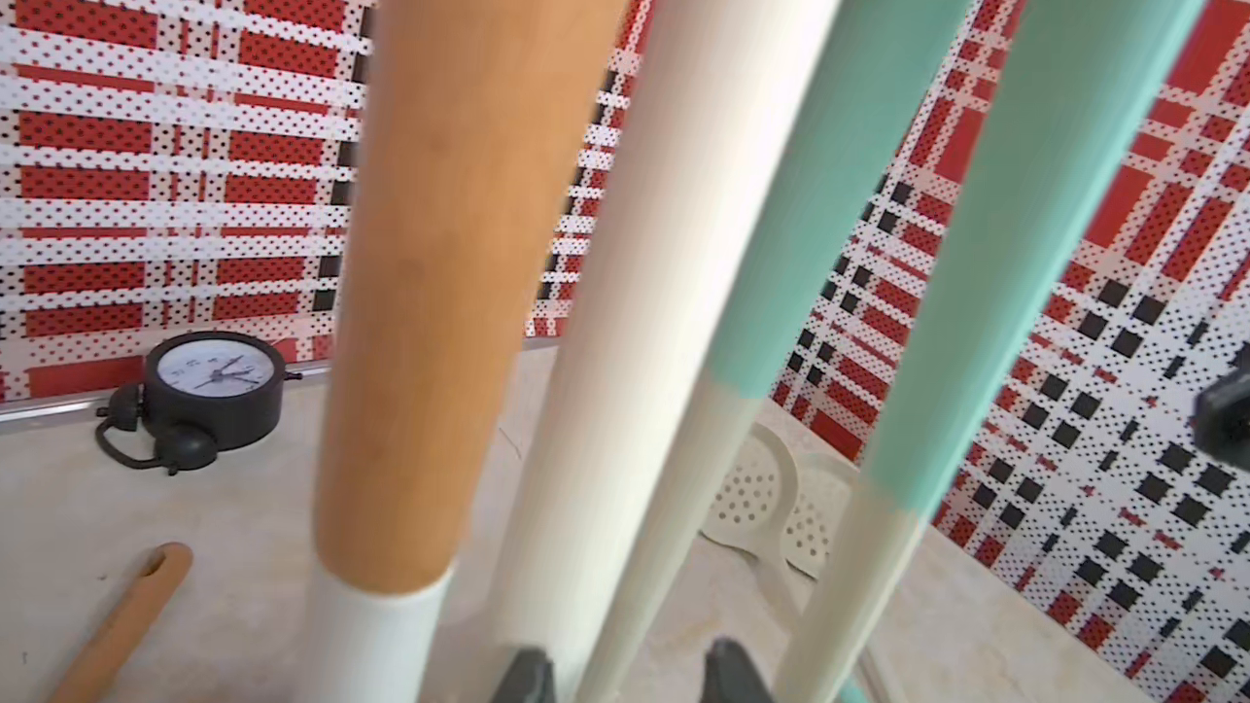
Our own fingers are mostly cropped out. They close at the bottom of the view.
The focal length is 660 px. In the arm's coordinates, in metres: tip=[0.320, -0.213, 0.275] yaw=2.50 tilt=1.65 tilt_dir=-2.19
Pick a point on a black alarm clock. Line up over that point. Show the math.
Black alarm clock: at (203, 404)
Spot straight below the gripper: below the image
Offset right in the image ≈ -0.225 m
Offset up in the image ≈ 0.315 m
Image right, in the arm's axes = (cos(yaw), sin(yaw)) = (cos(2.50), sin(2.50)) = (-0.801, 0.598)
Image up, in the arm's axes = (-sin(yaw), cos(yaw)) = (-0.598, -0.801)
Move = offset right · image right + offset up · image up = -0.225 · (-0.801, 0.598) + 0.315 · (-0.598, -0.801) = (-0.008, -0.387) m
Target = tip + move = (0.320, -0.213) + (-0.008, -0.387) = (0.312, -0.600) m
Length of the move = √((-0.008)² + (-0.387)²) = 0.387 m
Lined up already (within 0.02 m)? 0.387 ≥ 0.02, so no
